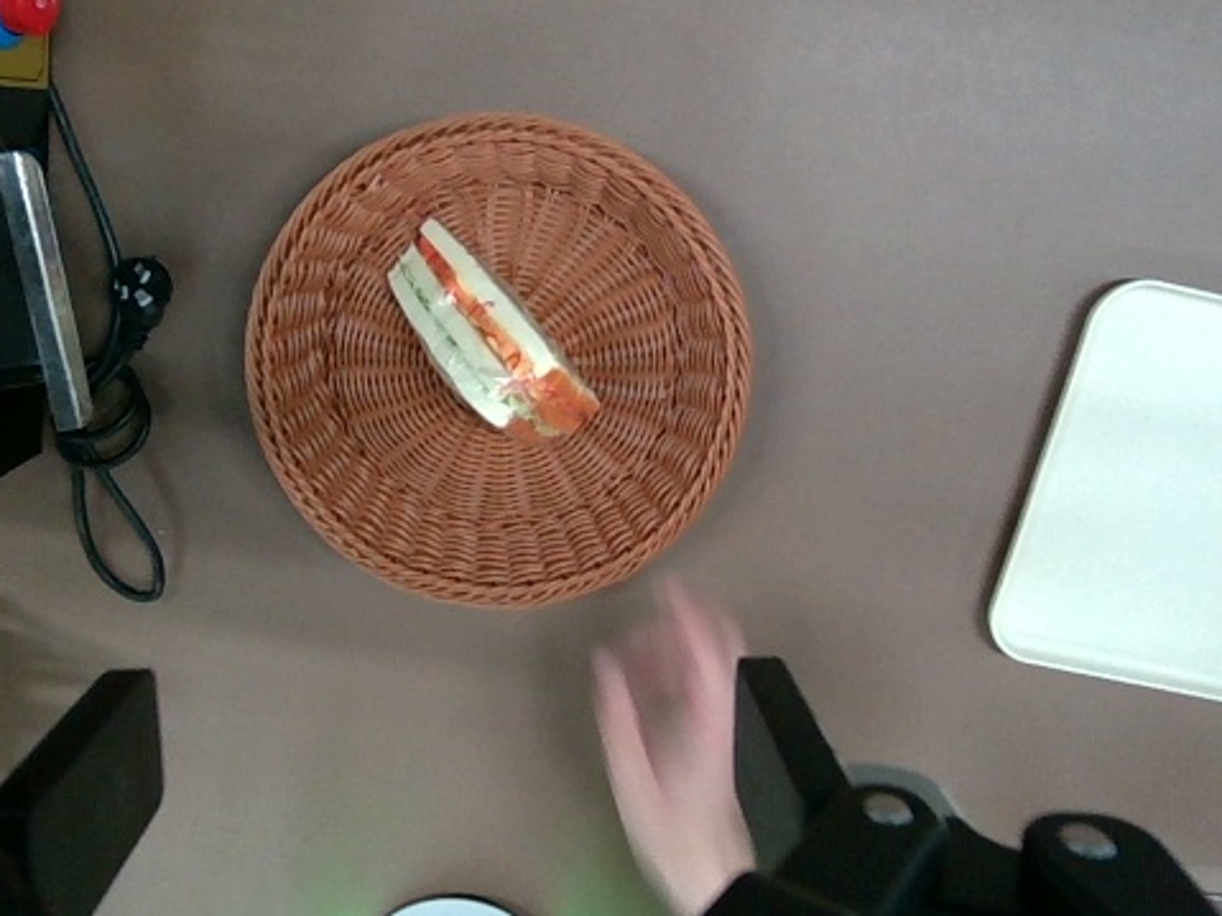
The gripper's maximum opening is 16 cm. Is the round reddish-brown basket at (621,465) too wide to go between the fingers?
Yes.
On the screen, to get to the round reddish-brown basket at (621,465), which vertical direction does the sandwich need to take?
down
